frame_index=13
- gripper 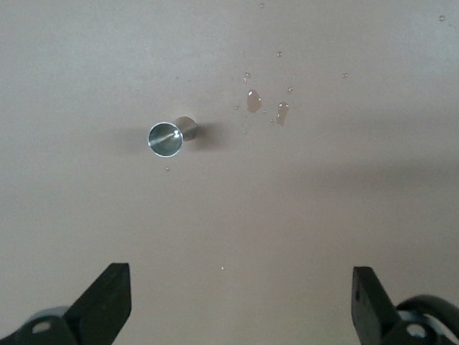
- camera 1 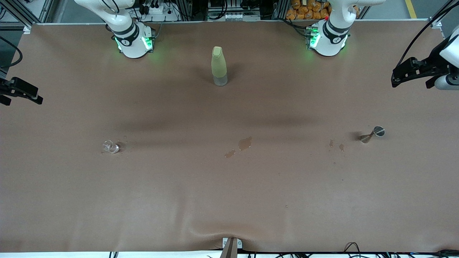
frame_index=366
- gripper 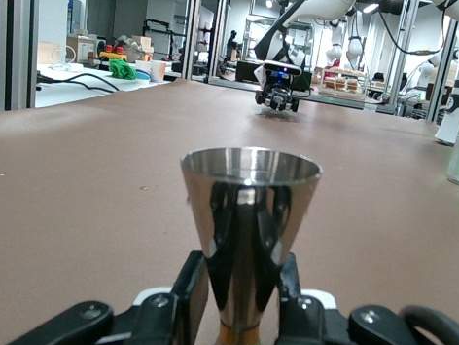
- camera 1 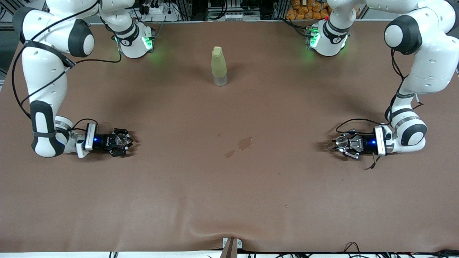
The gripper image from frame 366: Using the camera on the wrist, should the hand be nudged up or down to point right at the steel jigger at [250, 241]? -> up
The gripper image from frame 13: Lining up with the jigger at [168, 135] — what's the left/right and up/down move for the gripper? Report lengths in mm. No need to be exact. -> left by 127 / up by 39
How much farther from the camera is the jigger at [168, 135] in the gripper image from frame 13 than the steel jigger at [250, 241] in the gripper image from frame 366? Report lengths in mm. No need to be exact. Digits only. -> 423
